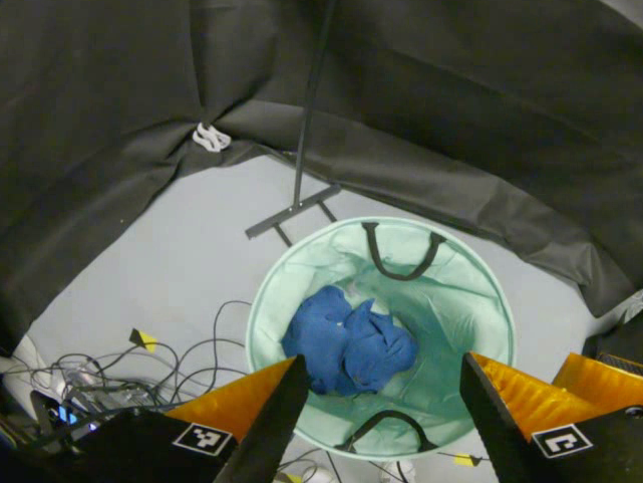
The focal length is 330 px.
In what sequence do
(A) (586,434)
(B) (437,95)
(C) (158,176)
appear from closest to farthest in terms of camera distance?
(A) (586,434)
(B) (437,95)
(C) (158,176)

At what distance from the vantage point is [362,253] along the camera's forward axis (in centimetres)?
36.3

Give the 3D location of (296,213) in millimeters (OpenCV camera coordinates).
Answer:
(-68, -83, 843)

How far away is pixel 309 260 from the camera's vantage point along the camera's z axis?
37.4 centimetres

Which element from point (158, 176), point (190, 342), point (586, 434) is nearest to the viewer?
point (586, 434)

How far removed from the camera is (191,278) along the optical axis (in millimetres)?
767

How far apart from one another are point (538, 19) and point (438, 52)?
8.41 inches

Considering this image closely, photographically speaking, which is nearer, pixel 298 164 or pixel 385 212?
pixel 298 164

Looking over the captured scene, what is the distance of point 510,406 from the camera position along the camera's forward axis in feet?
0.290

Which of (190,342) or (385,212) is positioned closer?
(190,342)

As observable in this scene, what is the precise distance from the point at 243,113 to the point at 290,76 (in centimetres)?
17.6

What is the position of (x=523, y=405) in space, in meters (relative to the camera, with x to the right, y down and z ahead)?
(0.068, 0.071, 0.086)

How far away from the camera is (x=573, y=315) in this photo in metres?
0.693

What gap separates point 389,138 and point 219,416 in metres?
0.794

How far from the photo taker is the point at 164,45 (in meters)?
0.543

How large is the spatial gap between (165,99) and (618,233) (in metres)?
1.250

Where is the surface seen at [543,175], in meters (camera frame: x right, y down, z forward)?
(0.509, -0.174, 0.600)

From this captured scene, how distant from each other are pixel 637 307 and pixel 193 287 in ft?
4.322

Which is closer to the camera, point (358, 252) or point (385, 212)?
point (358, 252)

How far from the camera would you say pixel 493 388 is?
10.4cm

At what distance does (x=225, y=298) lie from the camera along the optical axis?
0.747m

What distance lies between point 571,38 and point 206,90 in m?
0.831

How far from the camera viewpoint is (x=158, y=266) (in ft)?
2.560
